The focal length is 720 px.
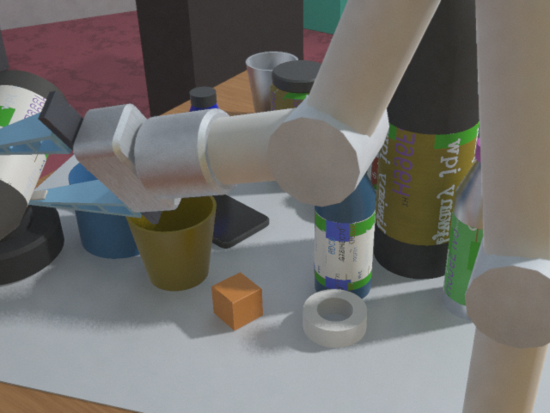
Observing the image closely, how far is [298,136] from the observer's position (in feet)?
1.270

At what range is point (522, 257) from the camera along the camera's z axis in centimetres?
37.2

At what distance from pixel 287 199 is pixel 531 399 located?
1.433ft

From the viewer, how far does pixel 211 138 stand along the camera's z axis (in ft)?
1.403

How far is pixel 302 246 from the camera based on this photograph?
29.36 inches

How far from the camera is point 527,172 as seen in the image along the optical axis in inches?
13.71

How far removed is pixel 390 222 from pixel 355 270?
0.208ft

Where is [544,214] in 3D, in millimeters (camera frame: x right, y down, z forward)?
(135, 4, 360)

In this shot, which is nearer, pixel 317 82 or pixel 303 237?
pixel 317 82

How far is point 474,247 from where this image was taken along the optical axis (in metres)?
0.602

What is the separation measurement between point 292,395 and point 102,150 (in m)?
0.257

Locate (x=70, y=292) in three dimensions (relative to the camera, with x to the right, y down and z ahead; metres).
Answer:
(-0.196, 0.082, 0.692)

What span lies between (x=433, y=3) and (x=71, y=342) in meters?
0.443

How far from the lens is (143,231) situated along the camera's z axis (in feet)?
2.110

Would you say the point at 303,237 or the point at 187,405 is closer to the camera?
the point at 187,405

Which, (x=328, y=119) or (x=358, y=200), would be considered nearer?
(x=328, y=119)

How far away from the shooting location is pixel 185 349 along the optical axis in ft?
2.038
